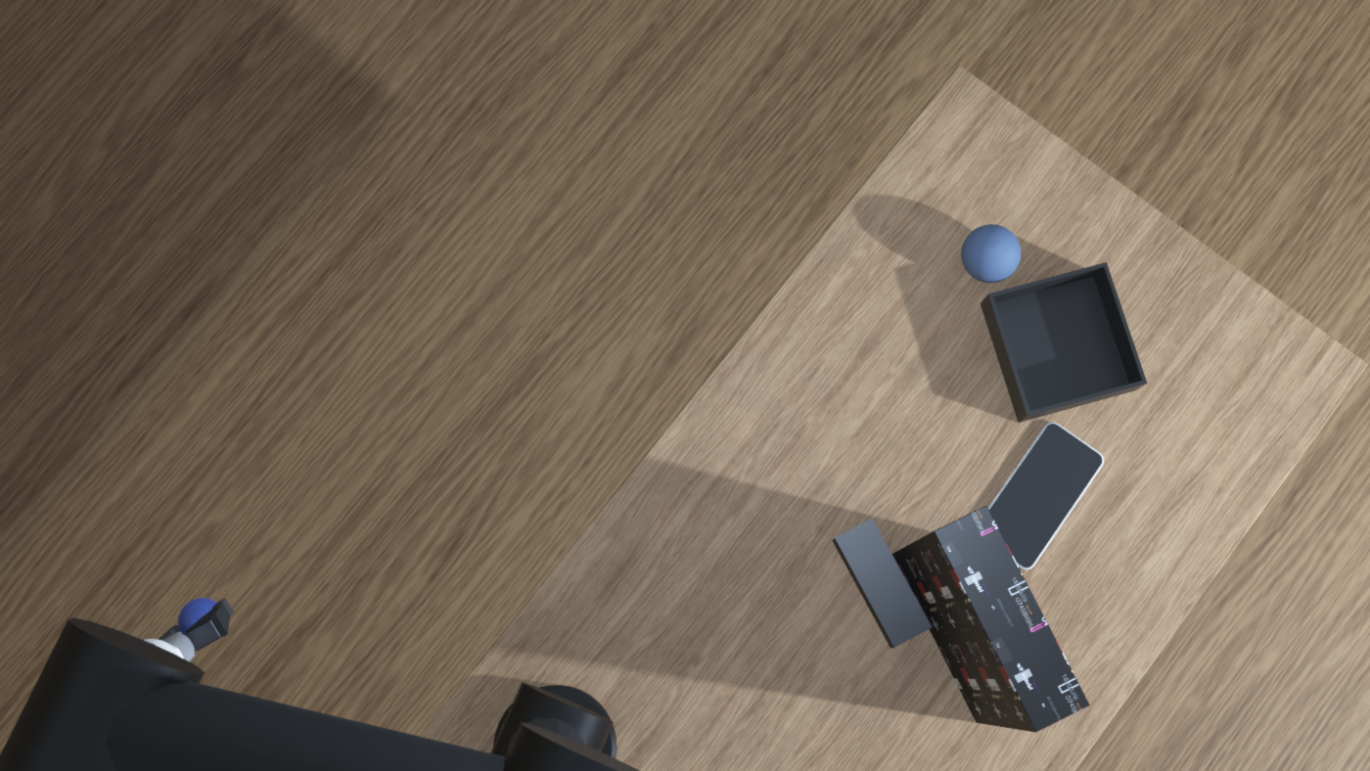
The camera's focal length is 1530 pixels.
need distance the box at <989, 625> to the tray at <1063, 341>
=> 0.46 meters
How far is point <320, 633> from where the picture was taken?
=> 2.61 meters
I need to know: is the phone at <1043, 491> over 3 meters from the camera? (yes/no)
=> no
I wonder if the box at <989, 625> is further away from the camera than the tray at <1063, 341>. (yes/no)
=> no
